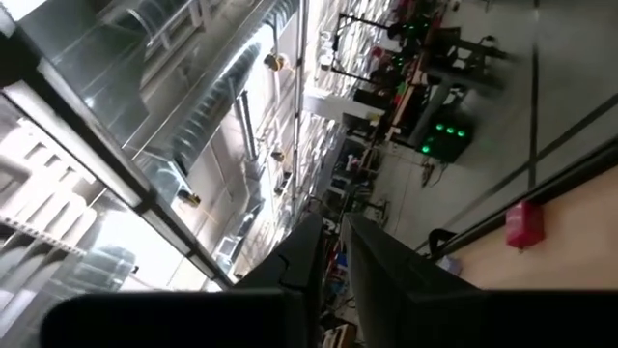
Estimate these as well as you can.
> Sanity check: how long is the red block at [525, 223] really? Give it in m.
approximately 0.07 meters
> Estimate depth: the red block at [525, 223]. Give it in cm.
approximately 44 centimeters
